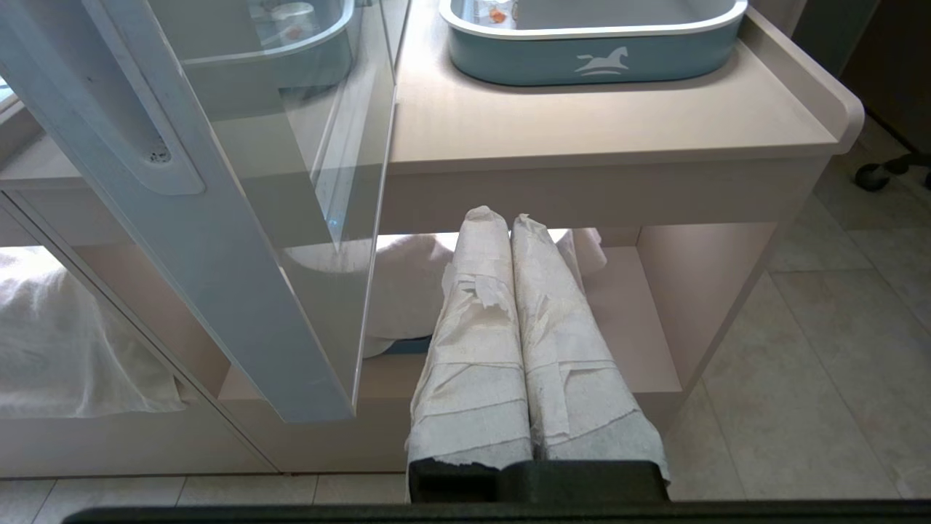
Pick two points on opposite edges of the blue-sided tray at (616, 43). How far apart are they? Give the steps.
True size ≈ 31.7 cm
Edge pixels: (447, 43), (734, 43)
Apparent size = 734 - 447 = 287 px
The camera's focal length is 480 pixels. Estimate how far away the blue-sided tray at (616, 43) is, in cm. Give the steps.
Depth = focal length * true size / apparent size = 480 * 31.7 / 287 = 53.0 cm
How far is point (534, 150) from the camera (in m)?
0.446
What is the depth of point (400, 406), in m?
0.838
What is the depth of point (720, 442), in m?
1.123
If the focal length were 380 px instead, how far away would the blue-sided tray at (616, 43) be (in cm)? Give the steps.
Depth = focal length * true size / apparent size = 380 * 31.7 / 287 = 42.0 cm
